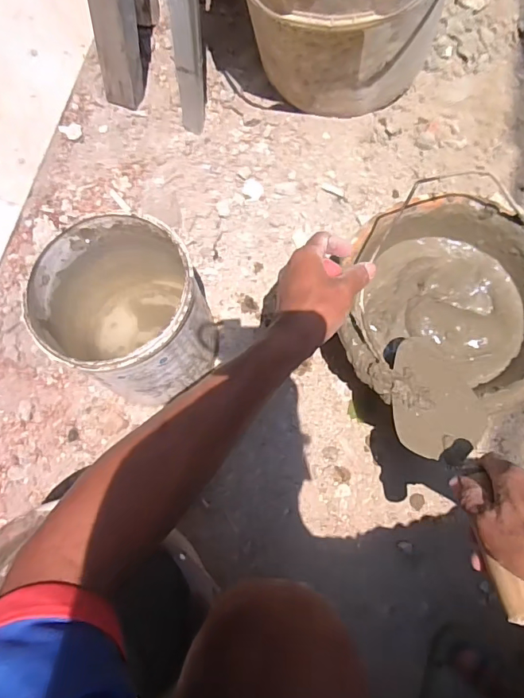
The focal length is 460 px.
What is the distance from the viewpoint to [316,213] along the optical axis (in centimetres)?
69.5

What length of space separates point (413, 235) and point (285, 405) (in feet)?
0.860

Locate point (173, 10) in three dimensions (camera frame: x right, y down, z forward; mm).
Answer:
(-111, -422, 612)

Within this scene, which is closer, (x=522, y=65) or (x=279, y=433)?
(x=279, y=433)

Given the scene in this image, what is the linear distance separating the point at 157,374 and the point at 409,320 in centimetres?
29.8

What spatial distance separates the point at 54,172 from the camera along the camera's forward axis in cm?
73.9

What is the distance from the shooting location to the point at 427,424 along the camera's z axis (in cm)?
46.5

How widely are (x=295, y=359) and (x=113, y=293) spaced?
345 mm

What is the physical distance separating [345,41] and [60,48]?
0.475 m

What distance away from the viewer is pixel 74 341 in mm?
585

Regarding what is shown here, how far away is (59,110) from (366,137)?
0.491m

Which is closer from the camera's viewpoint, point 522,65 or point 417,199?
point 417,199

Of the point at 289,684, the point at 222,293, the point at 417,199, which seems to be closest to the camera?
the point at 289,684

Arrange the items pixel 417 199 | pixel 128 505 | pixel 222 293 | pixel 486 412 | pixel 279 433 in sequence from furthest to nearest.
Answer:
pixel 222 293 > pixel 279 433 > pixel 417 199 > pixel 486 412 > pixel 128 505

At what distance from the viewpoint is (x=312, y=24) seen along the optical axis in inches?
22.46

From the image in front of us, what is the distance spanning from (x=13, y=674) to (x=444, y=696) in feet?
1.692

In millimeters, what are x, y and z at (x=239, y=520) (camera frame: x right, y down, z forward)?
(-29, 226, 593)

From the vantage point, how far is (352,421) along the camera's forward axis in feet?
2.058

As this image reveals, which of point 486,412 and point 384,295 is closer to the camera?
point 486,412

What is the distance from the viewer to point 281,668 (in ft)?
0.744

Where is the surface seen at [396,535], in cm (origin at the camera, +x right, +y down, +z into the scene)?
(17.8, 24.7, 59.7)

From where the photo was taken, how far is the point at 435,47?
765mm

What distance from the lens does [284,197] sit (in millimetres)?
703
